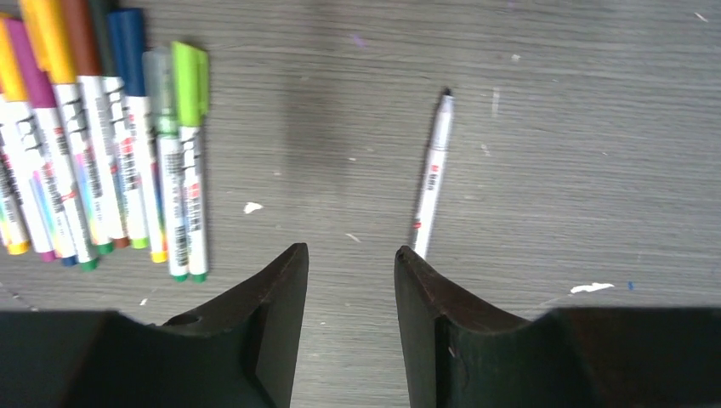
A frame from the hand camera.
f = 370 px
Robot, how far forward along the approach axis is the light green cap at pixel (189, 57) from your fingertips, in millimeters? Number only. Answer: 93
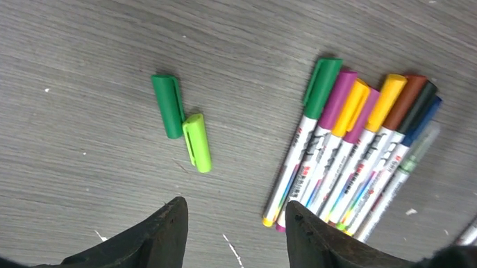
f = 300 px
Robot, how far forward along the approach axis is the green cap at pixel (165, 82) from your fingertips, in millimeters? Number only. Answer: 71
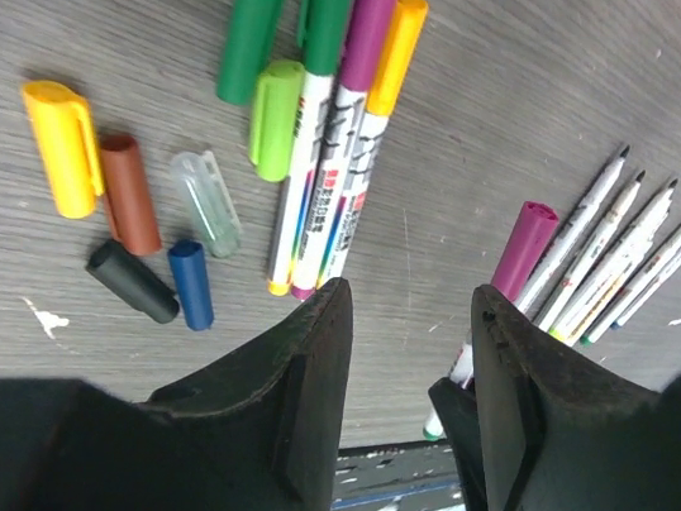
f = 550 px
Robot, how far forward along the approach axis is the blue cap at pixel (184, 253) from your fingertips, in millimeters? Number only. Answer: 34
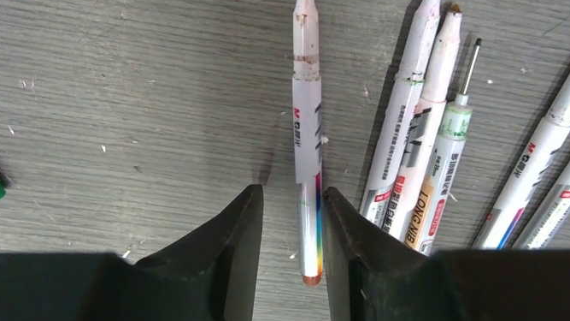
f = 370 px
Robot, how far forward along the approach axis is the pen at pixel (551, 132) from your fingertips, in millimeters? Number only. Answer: 10
